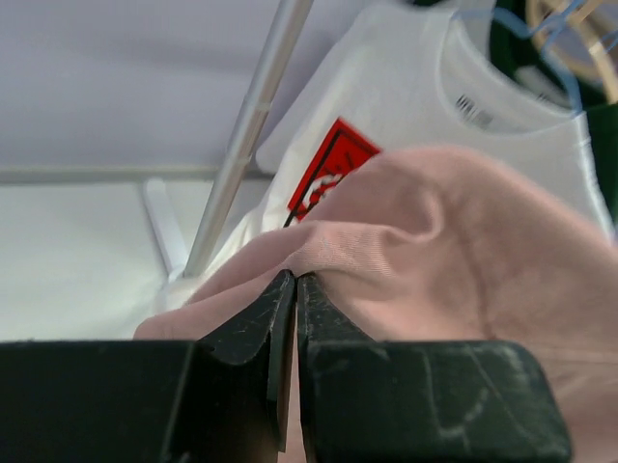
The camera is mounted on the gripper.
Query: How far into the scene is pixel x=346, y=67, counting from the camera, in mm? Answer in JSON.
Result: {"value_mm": 489}
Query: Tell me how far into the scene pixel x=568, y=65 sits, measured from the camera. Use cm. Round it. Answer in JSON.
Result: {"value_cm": 38}
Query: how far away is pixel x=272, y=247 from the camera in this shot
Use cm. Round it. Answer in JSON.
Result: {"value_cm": 16}
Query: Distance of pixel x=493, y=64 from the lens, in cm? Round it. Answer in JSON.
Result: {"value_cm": 44}
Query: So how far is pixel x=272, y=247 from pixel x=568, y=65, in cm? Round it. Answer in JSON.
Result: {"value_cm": 40}
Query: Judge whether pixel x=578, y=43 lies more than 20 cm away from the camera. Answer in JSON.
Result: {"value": true}
